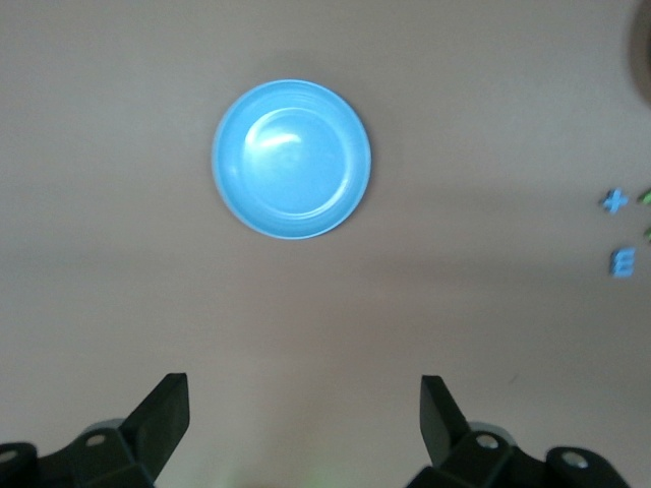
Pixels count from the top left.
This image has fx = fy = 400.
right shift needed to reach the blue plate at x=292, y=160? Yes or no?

no

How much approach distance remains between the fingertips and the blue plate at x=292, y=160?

0.370 m

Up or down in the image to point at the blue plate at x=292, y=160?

up

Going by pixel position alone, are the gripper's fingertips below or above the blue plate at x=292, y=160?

below

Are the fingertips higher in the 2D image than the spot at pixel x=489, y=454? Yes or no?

yes

